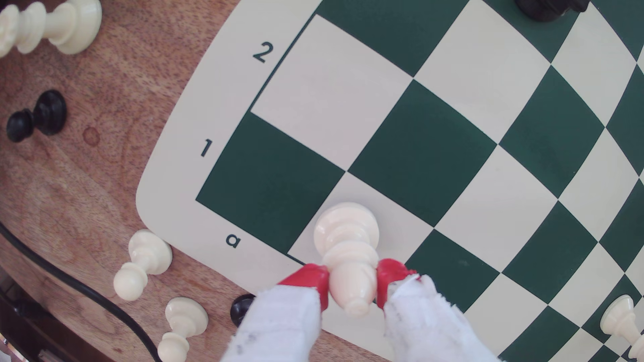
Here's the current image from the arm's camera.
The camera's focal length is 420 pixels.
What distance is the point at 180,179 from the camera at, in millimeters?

130 millimeters

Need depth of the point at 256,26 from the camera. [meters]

0.114 meters

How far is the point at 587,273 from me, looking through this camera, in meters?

0.152 meters

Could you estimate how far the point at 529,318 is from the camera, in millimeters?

158 millimeters

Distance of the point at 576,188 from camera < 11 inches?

yes

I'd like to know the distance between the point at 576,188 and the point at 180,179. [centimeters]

14.5 centimeters

